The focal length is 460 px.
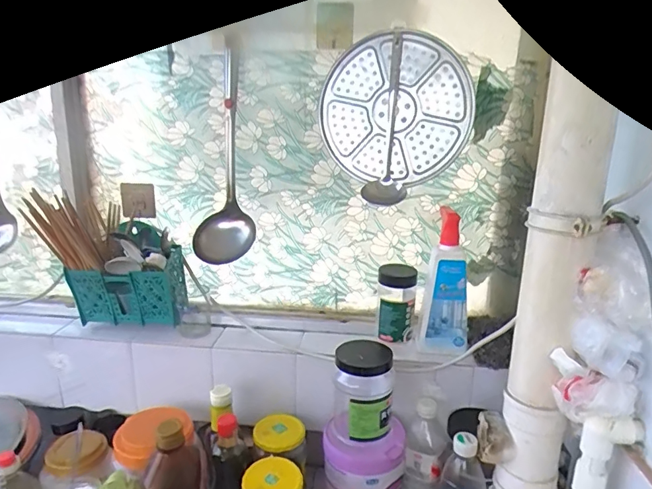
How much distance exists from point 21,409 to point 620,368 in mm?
985

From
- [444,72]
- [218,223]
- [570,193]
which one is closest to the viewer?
[570,193]

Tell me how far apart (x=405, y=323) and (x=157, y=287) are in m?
0.427

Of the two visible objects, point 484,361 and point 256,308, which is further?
point 256,308

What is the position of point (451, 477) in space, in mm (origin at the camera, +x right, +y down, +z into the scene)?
(180, 336, 667)

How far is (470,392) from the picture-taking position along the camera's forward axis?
2.512 ft

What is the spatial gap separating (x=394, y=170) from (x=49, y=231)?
0.592m

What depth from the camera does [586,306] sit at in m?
0.536

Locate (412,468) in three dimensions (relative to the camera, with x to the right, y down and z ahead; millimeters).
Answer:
(140, 362, 747)

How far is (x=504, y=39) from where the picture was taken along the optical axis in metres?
0.758

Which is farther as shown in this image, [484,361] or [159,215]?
[159,215]

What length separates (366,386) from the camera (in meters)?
0.685

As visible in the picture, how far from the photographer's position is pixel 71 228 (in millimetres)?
734

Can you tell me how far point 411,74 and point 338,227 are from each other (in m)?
0.282

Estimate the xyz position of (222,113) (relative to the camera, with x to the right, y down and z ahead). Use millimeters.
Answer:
(-178, -224, 795)

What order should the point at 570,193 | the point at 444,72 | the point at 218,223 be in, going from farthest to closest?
the point at 218,223
the point at 444,72
the point at 570,193

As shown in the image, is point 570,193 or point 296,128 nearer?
point 570,193

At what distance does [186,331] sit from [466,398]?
51.0 centimetres

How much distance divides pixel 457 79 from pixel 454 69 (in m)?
0.016

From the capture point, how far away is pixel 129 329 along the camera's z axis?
84.3cm

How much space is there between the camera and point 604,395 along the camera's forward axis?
21.16 inches

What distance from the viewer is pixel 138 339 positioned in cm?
83.3

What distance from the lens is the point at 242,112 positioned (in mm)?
786
